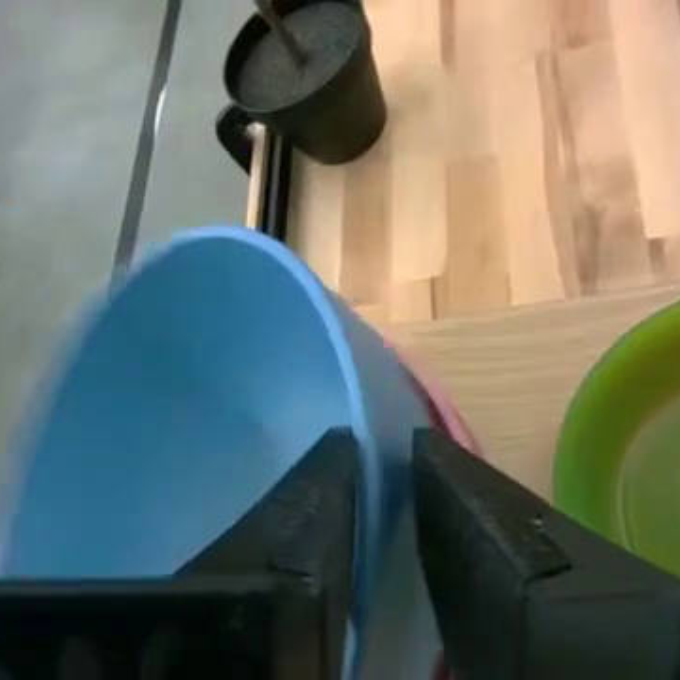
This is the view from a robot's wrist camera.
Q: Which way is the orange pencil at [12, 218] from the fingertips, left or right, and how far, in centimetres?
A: No orange pencil in view, so I can't say.
Q: The blue bowl at [191, 435]: how far in front of the fingers, along the direction the hand points, in centimetres?
A: Ignoring sideways offset, the blue bowl at [191, 435] is ahead of the fingertips along the approach axis by 7.7 centimetres.
